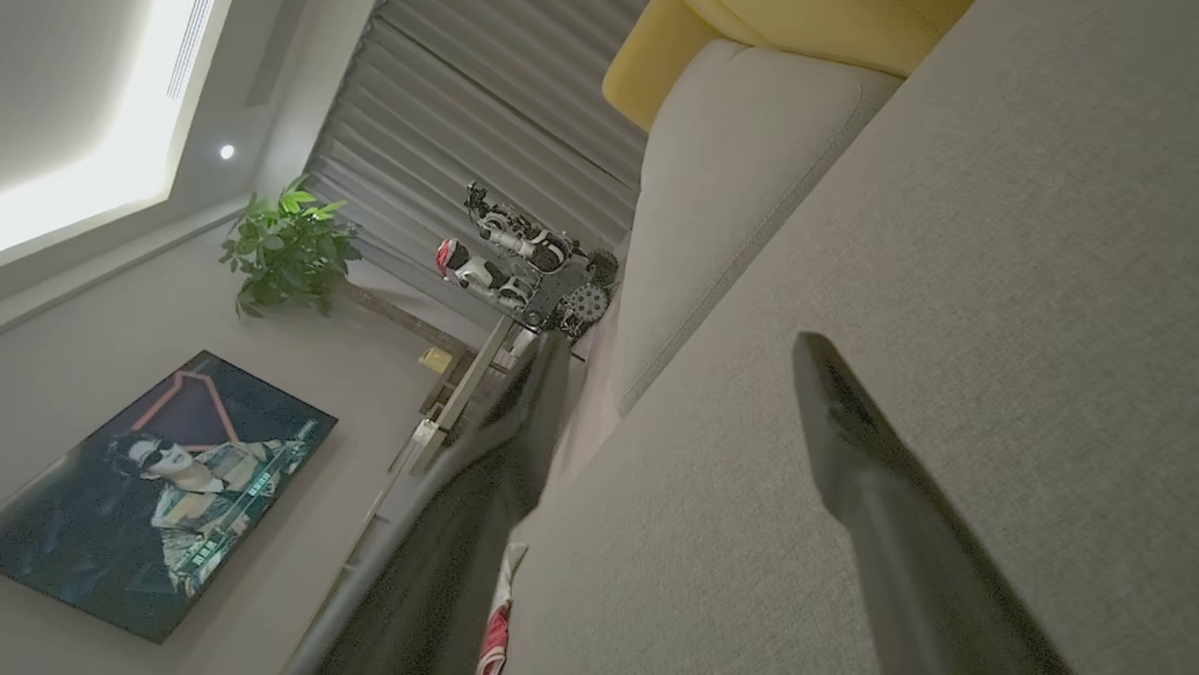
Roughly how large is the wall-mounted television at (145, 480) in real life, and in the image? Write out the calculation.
Actual span ≈ 119.6 cm
Edge pixels: (53, 596), (237, 367)
Span in pixels = √((237 - 53)² + (596 - 367)²) = 294 px
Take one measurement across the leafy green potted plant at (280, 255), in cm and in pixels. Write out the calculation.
Actual span ≈ 73.3 cm
Edge pixels: (231, 271), (356, 231)
Span in pixels = √((356 - 231)² + (271 - 231)²) = 131 px
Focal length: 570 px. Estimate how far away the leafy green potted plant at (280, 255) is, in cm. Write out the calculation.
Distance from the camera = focal length × actual span / span in pixels = 570 × 73.3 / 131 = 318.9 cm
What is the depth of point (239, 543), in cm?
226.7
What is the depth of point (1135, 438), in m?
0.160
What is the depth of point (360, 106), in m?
3.753
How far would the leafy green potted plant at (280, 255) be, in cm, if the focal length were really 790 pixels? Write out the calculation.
Distance from the camera = focal length × actual span / span in pixels = 790 × 73.3 / 131 = 442.0 cm
